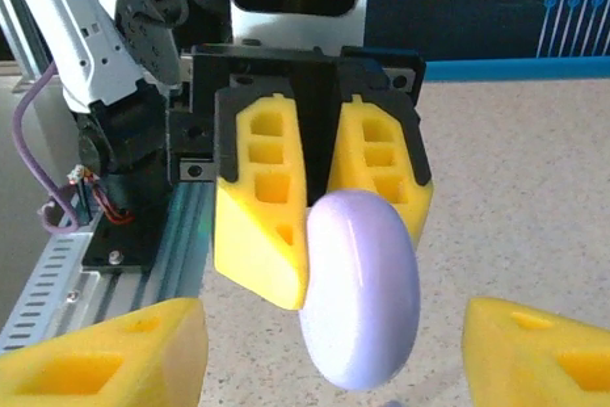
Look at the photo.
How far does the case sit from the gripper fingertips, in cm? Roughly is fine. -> 2 cm
